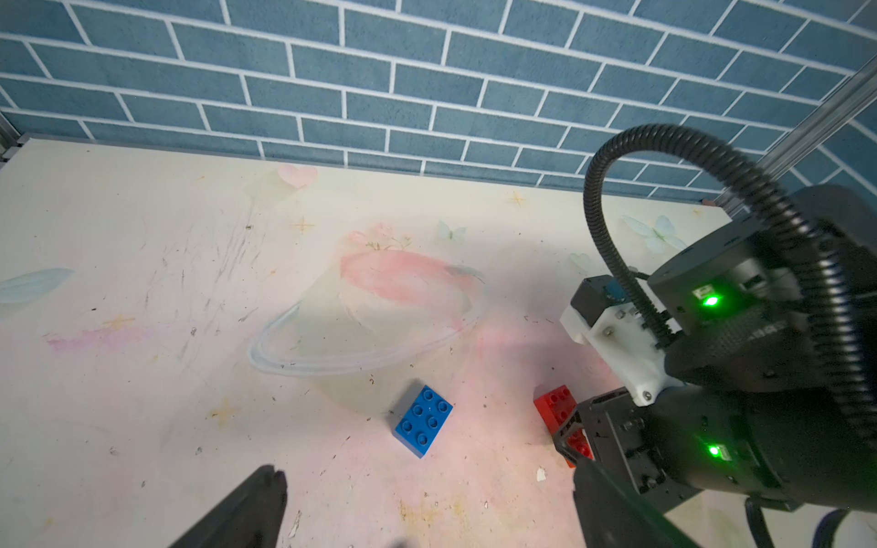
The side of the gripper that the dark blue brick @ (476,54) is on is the right.
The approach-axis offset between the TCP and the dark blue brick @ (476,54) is 40 centimeters.
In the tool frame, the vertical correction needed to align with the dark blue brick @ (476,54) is 16 centimeters up.
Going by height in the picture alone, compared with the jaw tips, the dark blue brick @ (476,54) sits higher.
